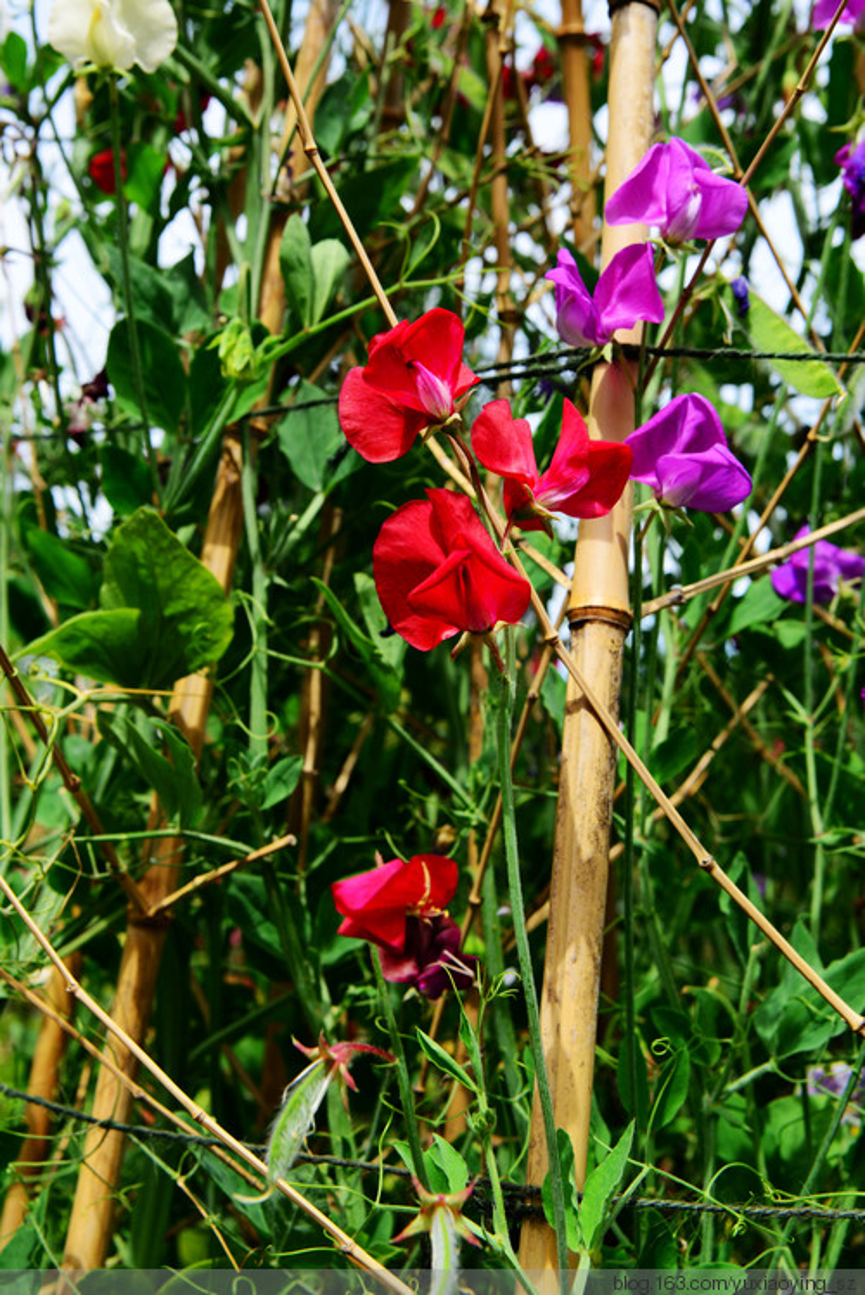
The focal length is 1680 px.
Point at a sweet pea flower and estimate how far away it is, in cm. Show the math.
Location: (566, 472)
Edge pixels: (473, 440), (620, 491)
Span in pixels = sqrt((620 - 473)^2 + (491 - 440)^2) = 156 px
Actual span: about 4.0 cm
Distance from the camera = focal length * actual span / span in pixels = 1680 * 4.0 / 156 = 43.1 cm
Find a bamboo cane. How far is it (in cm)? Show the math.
Location: (168, 853)
Edge pixels: (82, 1268), (315, 6)
Span in pixels = sqrt((315 - 82)^2 + (1268 - 6)^2) = 1283 px
Actual span: about 43.2 cm
Distance from the camera = focal length * actual span / span in pixels = 1680 * 43.2 / 1283 = 56.6 cm
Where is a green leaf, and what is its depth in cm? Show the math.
Location: (146, 612)
Edge pixels: (82, 673), (199, 562)
Span in pixels = sqrt((199 - 82)^2 + (673 - 562)^2) = 161 px
Actual span: about 5.2 cm
Distance from the camera = focal length * actual span / span in pixels = 1680 * 5.2 / 161 = 54.3 cm
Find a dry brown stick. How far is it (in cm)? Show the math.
Location: (680, 789)
Edge pixels: (530, 931), (770, 680)
Span in pixels = sqrt((770 - 530)^2 + (931 - 680)^2) = 347 px
Actual span: about 12.6 cm
Distance from the camera = focal length * actual span / span in pixels = 1680 * 12.6 / 347 = 61.0 cm
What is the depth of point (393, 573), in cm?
42.0
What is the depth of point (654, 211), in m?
0.470
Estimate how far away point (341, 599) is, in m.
0.652
